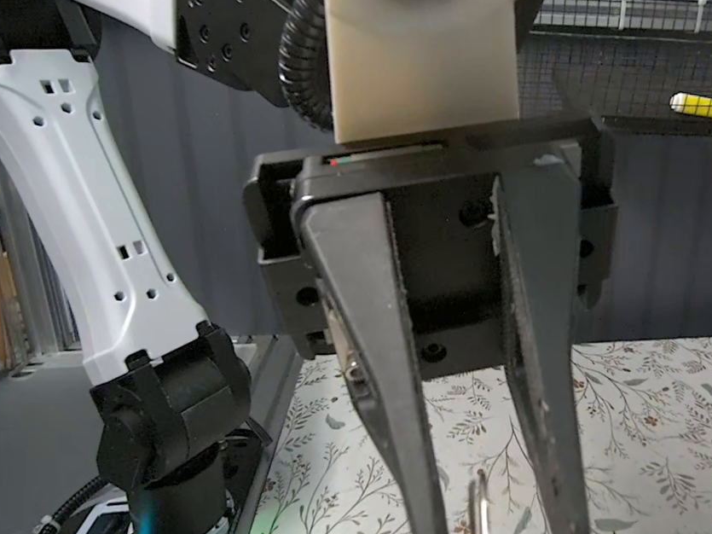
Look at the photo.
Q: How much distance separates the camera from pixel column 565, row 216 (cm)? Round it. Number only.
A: 13
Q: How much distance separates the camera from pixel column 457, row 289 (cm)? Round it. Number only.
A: 17
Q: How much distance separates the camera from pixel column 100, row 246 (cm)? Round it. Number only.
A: 41
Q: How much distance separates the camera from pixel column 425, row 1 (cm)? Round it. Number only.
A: 10
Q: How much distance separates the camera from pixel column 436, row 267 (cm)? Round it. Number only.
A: 16
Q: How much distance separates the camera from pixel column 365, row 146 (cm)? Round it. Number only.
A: 16
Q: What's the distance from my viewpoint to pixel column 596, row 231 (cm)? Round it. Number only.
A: 16
